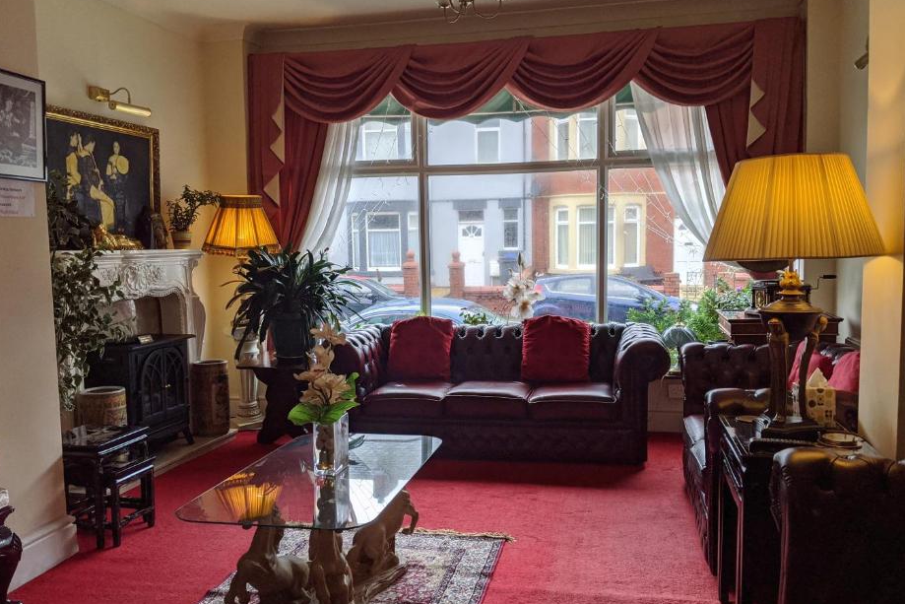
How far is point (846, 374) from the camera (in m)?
3.326
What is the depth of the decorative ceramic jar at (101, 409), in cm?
417.6
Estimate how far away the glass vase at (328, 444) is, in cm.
313.5
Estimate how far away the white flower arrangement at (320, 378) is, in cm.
299.8
